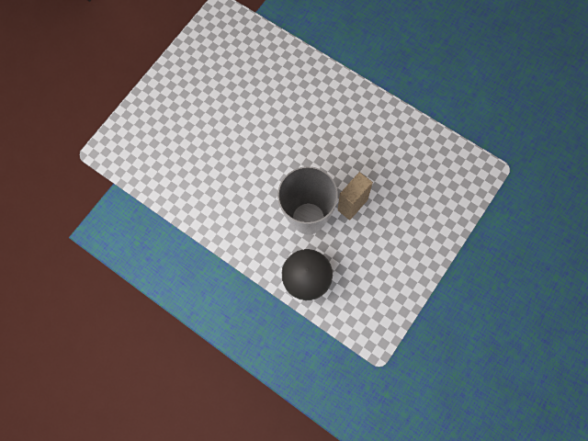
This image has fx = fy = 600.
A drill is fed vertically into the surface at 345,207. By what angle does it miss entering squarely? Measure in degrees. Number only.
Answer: 90
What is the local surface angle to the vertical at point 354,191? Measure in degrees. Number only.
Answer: 90
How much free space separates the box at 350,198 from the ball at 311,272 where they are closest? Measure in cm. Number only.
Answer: 7.2
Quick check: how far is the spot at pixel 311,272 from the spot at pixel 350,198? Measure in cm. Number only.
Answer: 11.2
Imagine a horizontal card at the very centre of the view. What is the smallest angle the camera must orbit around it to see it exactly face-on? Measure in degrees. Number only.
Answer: 16
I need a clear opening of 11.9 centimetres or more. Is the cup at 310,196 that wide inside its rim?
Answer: no
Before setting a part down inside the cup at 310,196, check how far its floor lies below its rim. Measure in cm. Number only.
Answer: 11.0
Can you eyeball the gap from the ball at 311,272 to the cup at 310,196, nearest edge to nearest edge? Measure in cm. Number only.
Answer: 2.4
